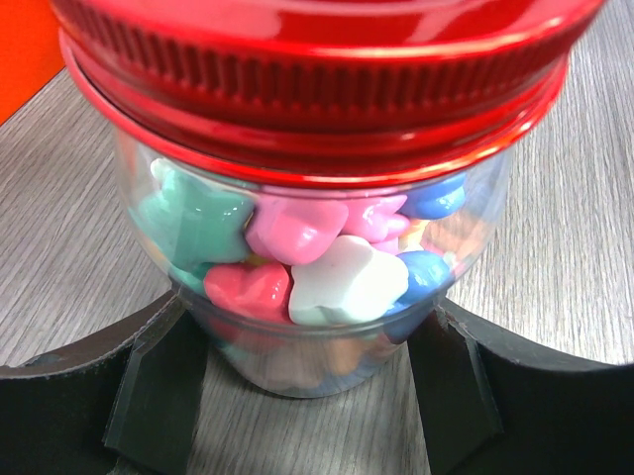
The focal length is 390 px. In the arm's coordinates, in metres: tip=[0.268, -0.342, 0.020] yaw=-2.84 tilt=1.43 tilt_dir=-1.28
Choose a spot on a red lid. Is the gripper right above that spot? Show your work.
Red lid: at (322, 93)
Going straight down, the gripper lands at: (308, 295)
Offset right in the picture ~ 0.000 m
Offset up in the picture ~ -0.025 m, ignoring height (the point only appears above the landing spot because of the viewpoint)
Picture right, in the arm's axes = (cos(yaw), sin(yaw)) = (cos(-2.84), sin(-2.84)) = (-0.955, -0.297)
Picture up, in the arm's axes = (-sin(yaw), cos(yaw)) = (0.297, -0.955)
Move = offset right * picture right + offset up * picture up = 0.000 * (-0.955, -0.297) + (-0.025) * (0.297, -0.955) = (-0.007, 0.024) m
New position = tip + move = (0.268, -0.342) + (-0.007, 0.024) = (0.261, -0.318) m
Distance to move = sqrt((-0.007)**2 + 0.024**2) = 0.025 m
Lined up (within 0.02 m)? 0.025 >= 0.02, so no
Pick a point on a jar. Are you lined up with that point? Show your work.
Jar: at (315, 148)
Going straight down, the gripper lands at: (308, 295)
Offset right in the picture ~ -0.001 m
Offset up in the picture ~ -0.025 m, ignoring height (the point only appears above the landing spot because of the viewpoint)
Picture right, in the arm's axes = (cos(yaw), sin(yaw)) = (cos(-2.84), sin(-2.84)) = (-0.955, -0.297)
Picture up, in the arm's axes = (-sin(yaw), cos(yaw)) = (0.297, -0.955)
Move = offset right * picture right + offset up * picture up = -0.001 * (-0.955, -0.297) + (-0.025) * (0.297, -0.955) = (-0.006, 0.024) m
New position = tip + move = (0.268, -0.342) + (-0.006, 0.024) = (0.262, -0.318) m
Distance to move = sqrt((-0.006)**2 + 0.024**2) = 0.025 m
Lined up (within 0.02 m)? 0.025 >= 0.02, so no
